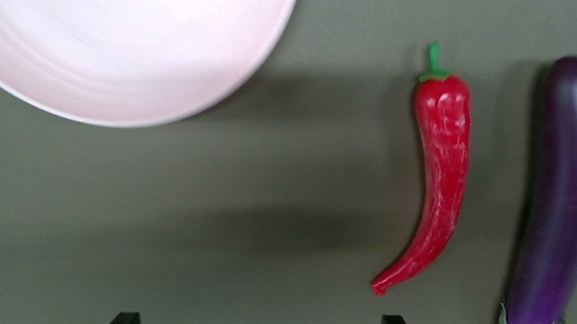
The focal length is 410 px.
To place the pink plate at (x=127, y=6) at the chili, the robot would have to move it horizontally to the right in the image.
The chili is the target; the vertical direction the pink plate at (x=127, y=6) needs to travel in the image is down.
